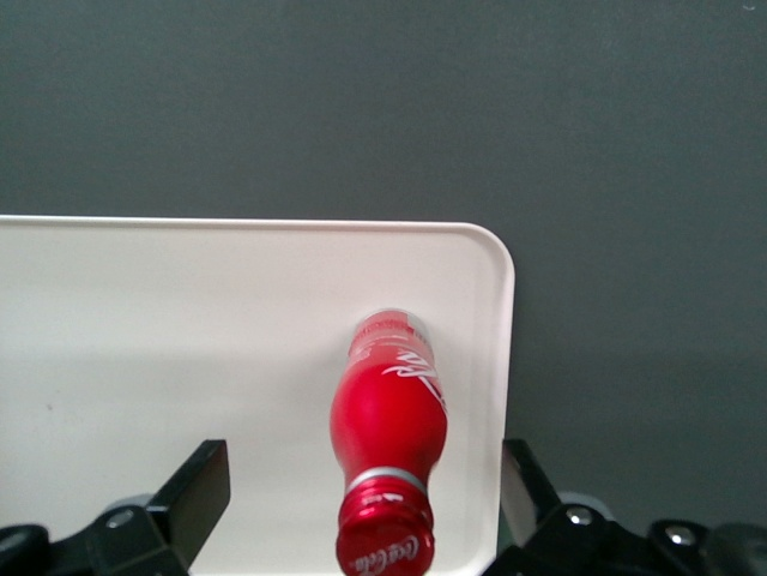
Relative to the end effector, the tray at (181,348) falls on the left.
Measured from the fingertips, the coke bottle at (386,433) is 0.011 m away.
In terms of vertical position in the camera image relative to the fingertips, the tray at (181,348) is further up.
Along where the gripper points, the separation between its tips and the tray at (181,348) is 0.151 m.
